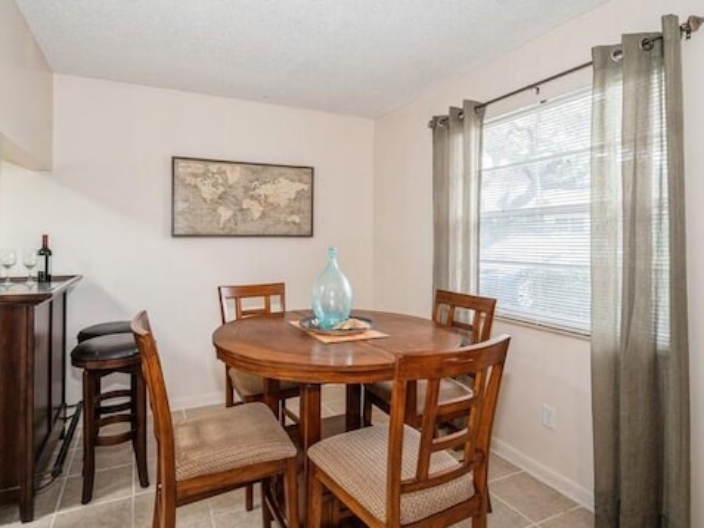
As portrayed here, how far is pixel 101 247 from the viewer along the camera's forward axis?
287 centimetres

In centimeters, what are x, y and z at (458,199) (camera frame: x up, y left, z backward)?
(44, -71, -284)

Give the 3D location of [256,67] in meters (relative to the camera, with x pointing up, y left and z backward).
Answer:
(1.33, 0.66, -2.69)

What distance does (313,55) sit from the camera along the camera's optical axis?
2548 millimetres

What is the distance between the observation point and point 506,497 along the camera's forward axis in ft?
7.27

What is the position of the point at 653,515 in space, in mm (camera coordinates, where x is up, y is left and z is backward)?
(-1043, -1241, -1811)

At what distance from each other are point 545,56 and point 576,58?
204 mm

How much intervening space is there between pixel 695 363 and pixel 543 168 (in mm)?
1184

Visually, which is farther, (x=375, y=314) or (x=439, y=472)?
(x=375, y=314)

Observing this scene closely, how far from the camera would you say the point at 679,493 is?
1.67m

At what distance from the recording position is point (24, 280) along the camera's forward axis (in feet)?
7.74

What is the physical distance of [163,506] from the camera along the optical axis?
133 cm

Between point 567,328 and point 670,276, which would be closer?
point 670,276

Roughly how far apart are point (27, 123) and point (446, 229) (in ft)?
8.58

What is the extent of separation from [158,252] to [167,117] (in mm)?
1057

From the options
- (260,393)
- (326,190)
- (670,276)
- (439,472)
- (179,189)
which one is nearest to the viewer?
(439,472)

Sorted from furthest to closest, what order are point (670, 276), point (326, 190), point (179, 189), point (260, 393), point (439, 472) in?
1. point (326, 190)
2. point (179, 189)
3. point (260, 393)
4. point (670, 276)
5. point (439, 472)

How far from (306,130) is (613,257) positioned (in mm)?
2593

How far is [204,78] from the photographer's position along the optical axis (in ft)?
9.37

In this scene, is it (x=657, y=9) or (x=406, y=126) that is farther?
(x=406, y=126)

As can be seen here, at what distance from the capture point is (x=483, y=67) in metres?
2.76

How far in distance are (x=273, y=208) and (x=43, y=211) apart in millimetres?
1661

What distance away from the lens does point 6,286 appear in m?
2.02
